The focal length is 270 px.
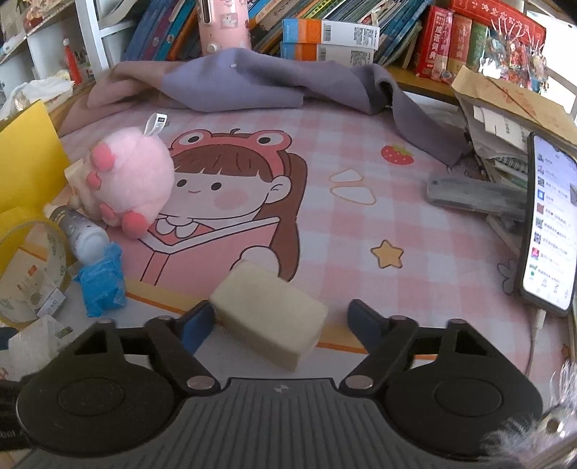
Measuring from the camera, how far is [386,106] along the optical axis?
1.057ft

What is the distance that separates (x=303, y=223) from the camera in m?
0.20

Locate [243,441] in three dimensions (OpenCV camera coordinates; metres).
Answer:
(-0.007, 0.037, 0.039)

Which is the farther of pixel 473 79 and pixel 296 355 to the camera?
pixel 473 79

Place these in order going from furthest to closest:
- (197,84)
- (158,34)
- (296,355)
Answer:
(158,34), (197,84), (296,355)

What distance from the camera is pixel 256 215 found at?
0.21 metres

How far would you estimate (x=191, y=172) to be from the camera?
0.819 feet

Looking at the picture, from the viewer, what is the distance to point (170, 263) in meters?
0.18

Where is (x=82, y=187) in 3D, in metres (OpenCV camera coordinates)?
(-0.164, -0.045, 0.176)

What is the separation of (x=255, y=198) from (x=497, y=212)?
0.22 m

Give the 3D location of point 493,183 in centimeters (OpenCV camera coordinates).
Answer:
(20.3, -5.5, 19.2)

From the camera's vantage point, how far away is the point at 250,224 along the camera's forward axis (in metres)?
0.20

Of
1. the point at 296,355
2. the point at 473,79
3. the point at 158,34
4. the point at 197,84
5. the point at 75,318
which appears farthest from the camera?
the point at 158,34

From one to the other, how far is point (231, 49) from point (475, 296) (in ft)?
1.31

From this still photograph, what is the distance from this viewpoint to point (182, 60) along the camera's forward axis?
43.6 cm

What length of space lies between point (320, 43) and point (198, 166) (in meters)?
0.27

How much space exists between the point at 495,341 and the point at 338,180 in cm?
18.9

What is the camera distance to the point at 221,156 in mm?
264

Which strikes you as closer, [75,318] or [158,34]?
[75,318]

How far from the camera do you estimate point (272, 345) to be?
0.373 ft

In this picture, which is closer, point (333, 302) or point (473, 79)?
point (333, 302)

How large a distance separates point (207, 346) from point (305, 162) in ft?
0.61

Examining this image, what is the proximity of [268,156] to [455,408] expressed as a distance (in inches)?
10.01
